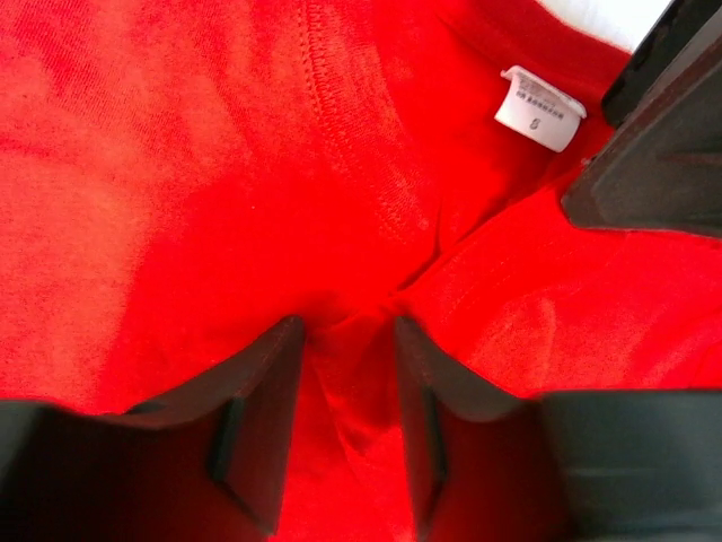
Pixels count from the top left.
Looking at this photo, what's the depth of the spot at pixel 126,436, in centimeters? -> 4.3
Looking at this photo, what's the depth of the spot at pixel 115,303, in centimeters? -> 13.2
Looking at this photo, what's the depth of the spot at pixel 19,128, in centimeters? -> 11.8
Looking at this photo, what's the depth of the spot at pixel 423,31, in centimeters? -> 13.4
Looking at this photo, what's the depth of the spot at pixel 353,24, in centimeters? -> 12.9
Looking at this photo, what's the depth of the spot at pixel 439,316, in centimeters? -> 14.1
